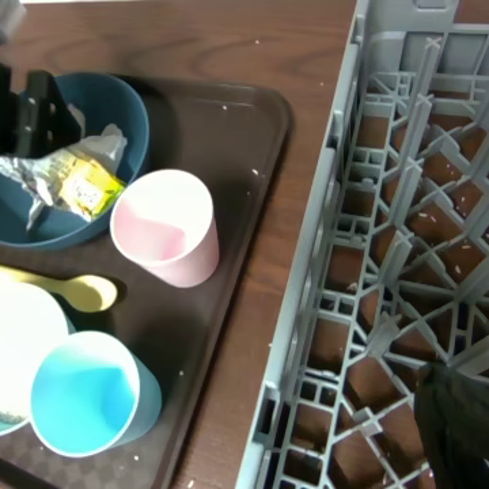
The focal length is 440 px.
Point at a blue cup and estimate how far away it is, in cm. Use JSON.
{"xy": [98, 395], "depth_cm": 34.9}
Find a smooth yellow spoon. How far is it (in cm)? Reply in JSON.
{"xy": [88, 291], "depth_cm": 39.3}
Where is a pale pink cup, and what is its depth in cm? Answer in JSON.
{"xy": [163, 228], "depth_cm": 36.4}
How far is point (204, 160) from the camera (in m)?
0.435
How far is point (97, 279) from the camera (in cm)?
39.4
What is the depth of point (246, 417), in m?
0.328
